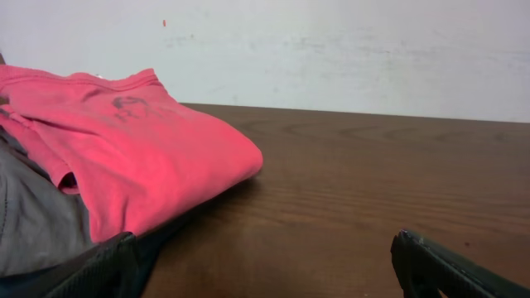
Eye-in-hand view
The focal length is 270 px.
How far left or right should I steer the arm to line up with the red tee at pixel (142,157)?
A. 105 mm to the right
B. 105 mm to the left
B.
What's the forward offset of the red tee at pixel (142,157) from the fingertips along the tool axis?
A. 40 mm
B. 129 mm
C. 72 mm
D. 22 mm
B.
